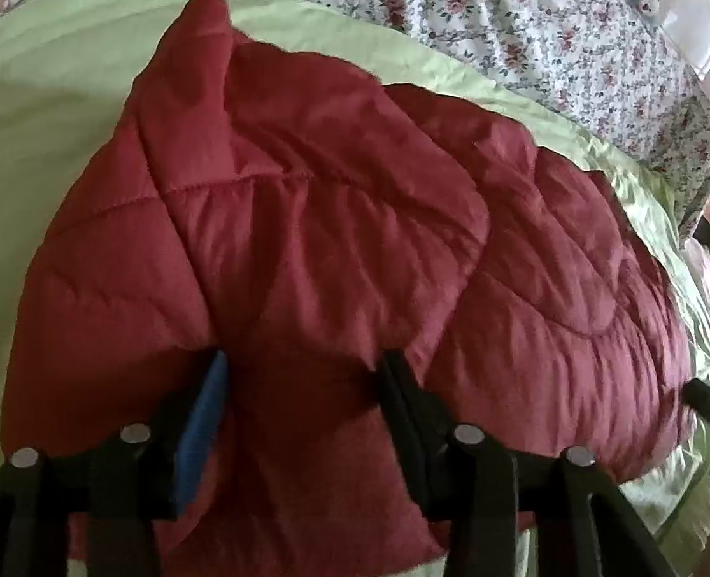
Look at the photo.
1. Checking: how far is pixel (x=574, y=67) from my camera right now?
~53.6cm.
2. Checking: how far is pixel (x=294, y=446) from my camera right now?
~10.9cm.
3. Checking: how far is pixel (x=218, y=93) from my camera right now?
~15.4cm.
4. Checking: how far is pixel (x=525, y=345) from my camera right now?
~15.2cm.
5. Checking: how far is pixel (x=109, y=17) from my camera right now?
~26.6cm.
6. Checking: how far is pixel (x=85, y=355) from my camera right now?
~9.0cm.
